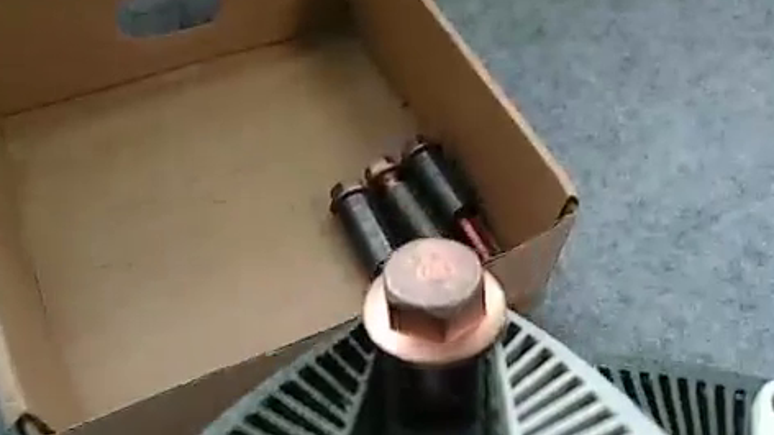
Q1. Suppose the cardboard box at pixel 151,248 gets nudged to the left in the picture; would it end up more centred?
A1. no

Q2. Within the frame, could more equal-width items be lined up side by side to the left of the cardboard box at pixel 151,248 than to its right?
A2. no

